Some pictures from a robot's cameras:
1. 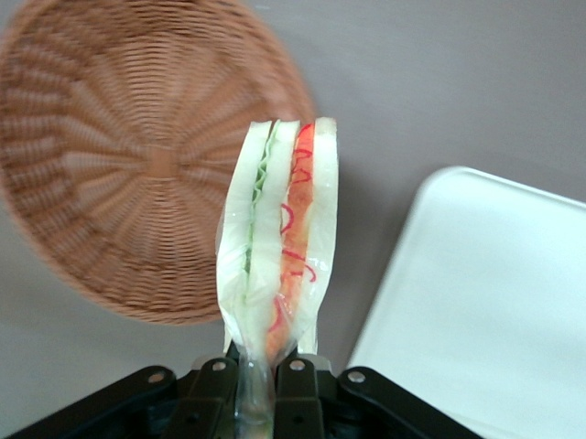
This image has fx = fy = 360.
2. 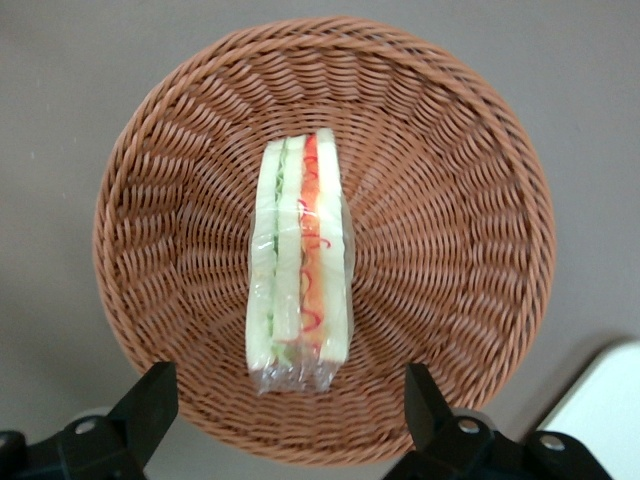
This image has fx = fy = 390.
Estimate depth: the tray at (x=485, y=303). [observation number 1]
0.339 m.

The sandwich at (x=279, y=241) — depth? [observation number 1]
0.154 m.

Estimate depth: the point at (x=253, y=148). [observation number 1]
0.179 m.

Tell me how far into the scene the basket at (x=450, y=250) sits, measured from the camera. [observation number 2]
0.283 m.

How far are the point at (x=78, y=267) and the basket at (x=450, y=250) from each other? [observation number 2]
0.291 m.

